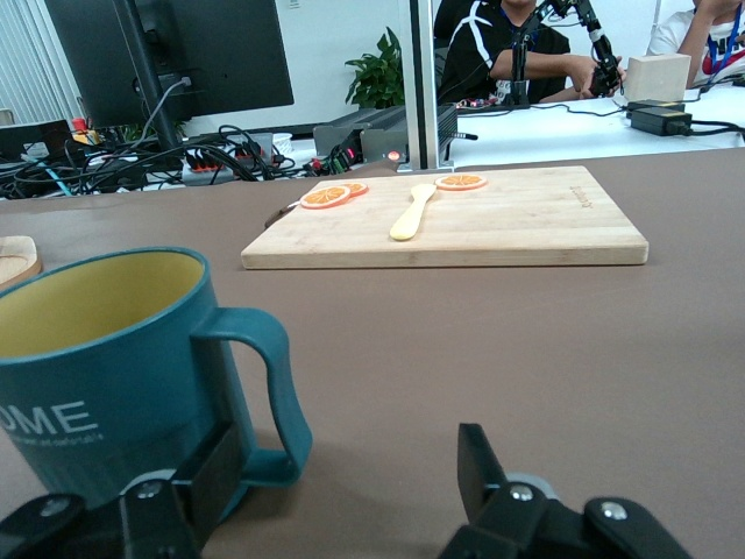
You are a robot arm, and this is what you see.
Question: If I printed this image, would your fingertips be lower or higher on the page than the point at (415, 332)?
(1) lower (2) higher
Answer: 1

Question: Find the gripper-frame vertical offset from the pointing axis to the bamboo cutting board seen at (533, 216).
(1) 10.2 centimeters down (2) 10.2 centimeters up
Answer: 2

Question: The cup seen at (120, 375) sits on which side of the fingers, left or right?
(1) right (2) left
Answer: 2

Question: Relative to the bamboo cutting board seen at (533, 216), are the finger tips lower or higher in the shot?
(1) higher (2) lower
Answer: 2

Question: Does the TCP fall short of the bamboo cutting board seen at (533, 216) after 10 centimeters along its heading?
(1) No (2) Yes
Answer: 2

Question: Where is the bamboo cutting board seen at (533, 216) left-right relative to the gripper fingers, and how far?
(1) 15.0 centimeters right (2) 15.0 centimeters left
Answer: 1

